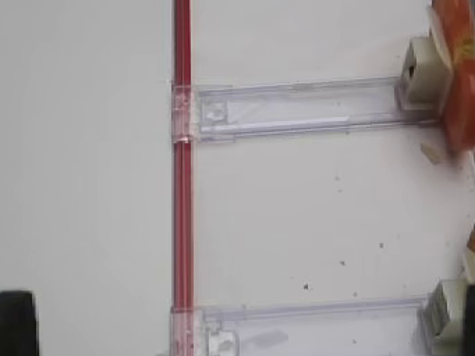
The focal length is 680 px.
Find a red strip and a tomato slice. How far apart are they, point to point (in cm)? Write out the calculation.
Red strip: at (183, 230), depth ≈ 36.3 cm
Tomato slice: at (464, 106), depth ≈ 33.7 cm
Gap in the image plane ≈ 15.4 cm
Depth gap = 36.3 - 33.7 = 2.6 cm
Straight-line distance = sqrt(gap in the image plane^2 + depth gap^2) = sqrt(15.4^2 + 2.6^2) = 15.6 cm
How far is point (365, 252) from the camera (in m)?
0.351
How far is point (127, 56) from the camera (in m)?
0.428
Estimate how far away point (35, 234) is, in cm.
36.6
